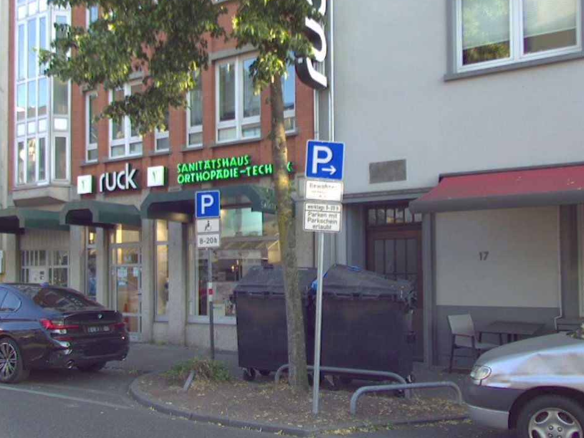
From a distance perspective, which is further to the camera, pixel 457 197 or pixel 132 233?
pixel 132 233

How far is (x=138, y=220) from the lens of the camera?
13192 mm

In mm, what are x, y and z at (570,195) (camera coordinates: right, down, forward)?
(3273, -254, 7770)

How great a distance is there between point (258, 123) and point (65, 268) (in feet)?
25.0

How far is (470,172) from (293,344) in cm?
390

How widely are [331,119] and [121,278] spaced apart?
5.90 m

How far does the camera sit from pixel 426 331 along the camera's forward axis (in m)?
10.2

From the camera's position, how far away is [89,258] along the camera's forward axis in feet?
48.3

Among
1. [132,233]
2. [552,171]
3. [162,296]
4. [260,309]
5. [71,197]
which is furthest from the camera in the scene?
[132,233]

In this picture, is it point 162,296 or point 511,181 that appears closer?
point 511,181

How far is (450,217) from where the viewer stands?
33.8 ft

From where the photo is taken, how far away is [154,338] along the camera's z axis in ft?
42.3

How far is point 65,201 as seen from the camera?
14.3 metres

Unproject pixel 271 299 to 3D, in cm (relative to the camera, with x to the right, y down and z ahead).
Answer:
(-30, 110, 863)

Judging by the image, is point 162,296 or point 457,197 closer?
point 457,197

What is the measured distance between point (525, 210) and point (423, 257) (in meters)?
1.79

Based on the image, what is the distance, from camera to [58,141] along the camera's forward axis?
1521 cm

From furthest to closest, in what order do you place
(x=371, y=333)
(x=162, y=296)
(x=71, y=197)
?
(x=71, y=197) > (x=162, y=296) > (x=371, y=333)

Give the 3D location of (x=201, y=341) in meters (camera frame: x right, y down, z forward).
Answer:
(-1.85, 2.40, 12.37)

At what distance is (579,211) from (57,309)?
25.4 feet

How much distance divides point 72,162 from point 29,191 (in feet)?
4.34

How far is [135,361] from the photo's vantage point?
11.2m

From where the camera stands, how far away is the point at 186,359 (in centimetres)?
1110
